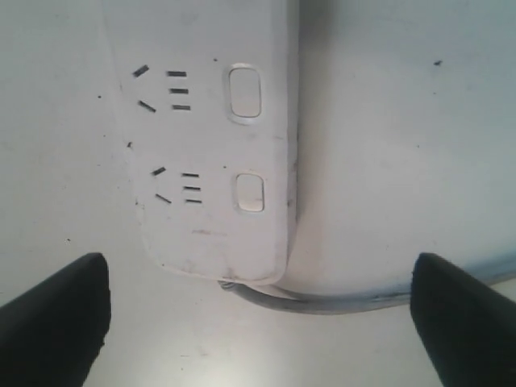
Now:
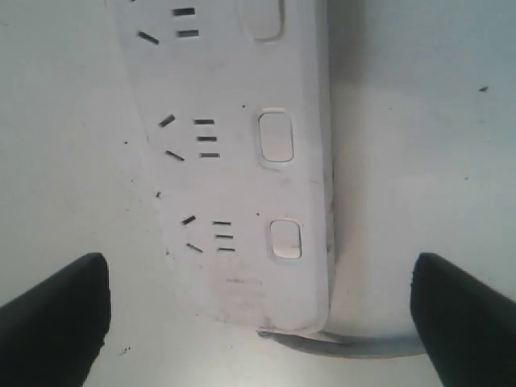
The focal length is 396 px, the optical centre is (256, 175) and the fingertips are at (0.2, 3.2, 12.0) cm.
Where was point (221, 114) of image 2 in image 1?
[194, 67]
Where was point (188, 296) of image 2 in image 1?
[155, 246]
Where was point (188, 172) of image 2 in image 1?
[159, 123]
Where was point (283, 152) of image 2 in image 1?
[251, 108]
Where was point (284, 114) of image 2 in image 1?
[253, 70]
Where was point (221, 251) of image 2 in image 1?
[188, 202]
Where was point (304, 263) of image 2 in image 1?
[266, 215]
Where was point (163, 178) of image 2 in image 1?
[135, 128]
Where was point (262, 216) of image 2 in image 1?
[229, 169]
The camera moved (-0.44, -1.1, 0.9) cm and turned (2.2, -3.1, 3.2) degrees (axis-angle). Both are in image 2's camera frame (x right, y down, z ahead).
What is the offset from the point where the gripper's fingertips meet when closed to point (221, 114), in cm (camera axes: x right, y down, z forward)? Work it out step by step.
In image 1: (194, 67)
Lens distortion: small
Corrected for the turn = (194, 67) rotated by (-2.2, 3.1, -3.2) degrees = (211, 87)
Disparity in y = 87 - 114 = -27 px
Pixels from centre = 87 - 175 = -88 px
Depth = (focal length * move down - pixels from centre * move ahead) / disparity = (396 * (-1.1) - (-88) * 0.9) / (-27) = (-435.6 - (-79.2)) / (-27) = -356.4 / (-27) = 13.2 cm
Right of the camera = (x - centre x) * depth / focal length = (221 - 256) * 13.2 / 396 = -1.2 cm
Down from the camera = (y - centre y) * depth / focal length = (114 - 175) * 13.2 / 396 = -2.0 cm
From the fingertips = (right, down, depth) - fingertips = (-1.2, -2.0, 13.2) - (0.2, 3.2, 12.0) = (-1.4, -5.2, 1.2) cm
Would closing now pinch that exact spot? no
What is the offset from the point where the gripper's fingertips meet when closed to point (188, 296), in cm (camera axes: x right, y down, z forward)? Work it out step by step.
In image 1: (155, 246)
Lens distortion: small
Corrected for the turn = (155, 246) rotated by (-2.2, 3.1, -3.2) degrees = (181, 266)
Disparity in y = 266 - 296 = -30 px
Pixels from centre = 266 - 175 = 91 px
Depth = (focal length * move down - pixels from centre * move ahead) / disparity = (396 * (-1.1) - 91 * 0.9) / (-30) = (-435.6 - 81.9) / (-30) = -517.5 / (-30) = 17.2 cm
Right of the camera = (x - centre x) * depth / focal length = (188 - 256) * 17.2 / 396 = -3.0 cm
Down from the camera = (y - centre y) * depth / focal length = (296 - 175) * 17.2 / 396 = 5.3 cm
From the fingertips = (right, down, depth) - fingertips = (-3.0, 5.3, 17.2) - (0.2, 3.2, 12.0) = (-3.2, 2.1, 5.2) cm
Would closing now pinch that exact spot? no
